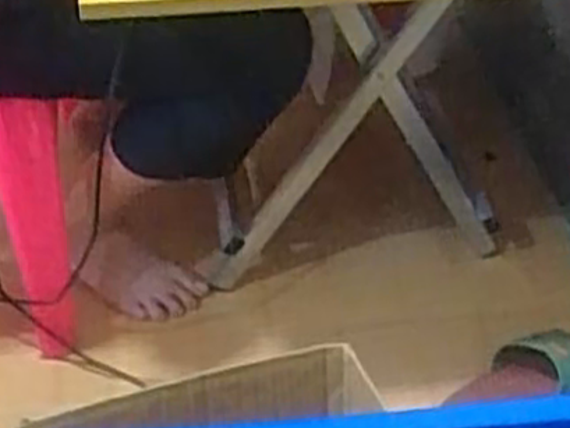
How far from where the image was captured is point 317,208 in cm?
125.4

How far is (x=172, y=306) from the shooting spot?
1.219 metres

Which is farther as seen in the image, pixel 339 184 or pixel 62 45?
pixel 339 184

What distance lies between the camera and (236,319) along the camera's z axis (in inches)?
47.09

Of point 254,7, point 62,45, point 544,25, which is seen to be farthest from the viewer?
point 544,25

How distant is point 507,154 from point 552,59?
19.8 cm

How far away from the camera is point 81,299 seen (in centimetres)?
117.6

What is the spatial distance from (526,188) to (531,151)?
0.080 meters

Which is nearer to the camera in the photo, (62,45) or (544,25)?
(62,45)

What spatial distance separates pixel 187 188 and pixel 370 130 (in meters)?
0.219

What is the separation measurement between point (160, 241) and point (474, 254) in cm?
40.8

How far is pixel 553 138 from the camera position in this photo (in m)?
1.507

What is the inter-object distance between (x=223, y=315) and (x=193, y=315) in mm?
40

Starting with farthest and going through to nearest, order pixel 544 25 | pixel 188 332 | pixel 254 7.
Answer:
pixel 544 25, pixel 188 332, pixel 254 7

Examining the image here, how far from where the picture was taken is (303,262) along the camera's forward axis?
1.325 meters

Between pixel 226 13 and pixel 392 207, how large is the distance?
1.669 feet

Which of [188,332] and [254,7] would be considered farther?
[188,332]

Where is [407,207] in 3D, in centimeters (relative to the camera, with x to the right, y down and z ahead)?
(15.4, -1.0, 126.6)

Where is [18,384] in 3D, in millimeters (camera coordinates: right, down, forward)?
(-311, 198, 1149)

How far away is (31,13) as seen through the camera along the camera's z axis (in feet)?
2.940

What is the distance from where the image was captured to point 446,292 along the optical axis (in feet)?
4.173

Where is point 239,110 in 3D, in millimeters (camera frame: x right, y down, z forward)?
(-46, -101, 967)

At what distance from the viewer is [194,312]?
1.216 metres
